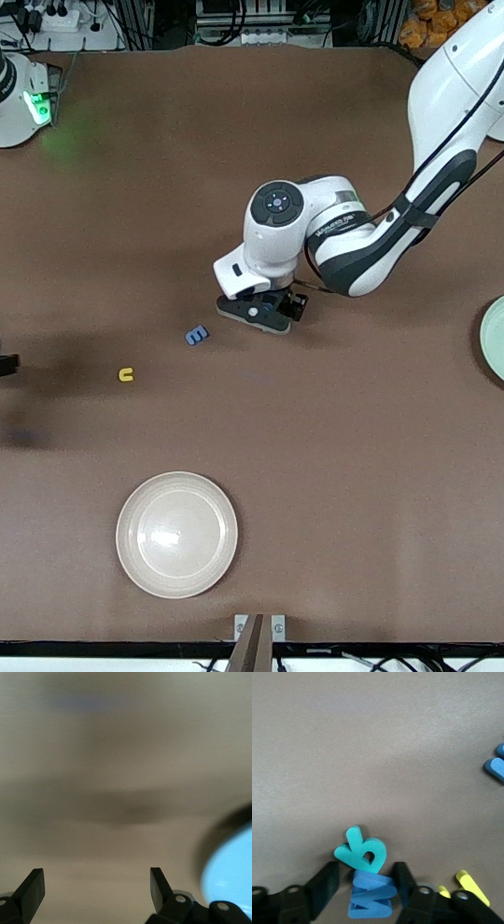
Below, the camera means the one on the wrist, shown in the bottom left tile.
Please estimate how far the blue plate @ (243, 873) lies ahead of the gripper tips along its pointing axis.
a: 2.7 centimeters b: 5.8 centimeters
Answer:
b
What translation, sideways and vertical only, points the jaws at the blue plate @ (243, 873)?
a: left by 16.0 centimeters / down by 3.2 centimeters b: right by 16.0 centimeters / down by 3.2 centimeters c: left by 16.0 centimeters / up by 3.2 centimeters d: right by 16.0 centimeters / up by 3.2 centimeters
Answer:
b
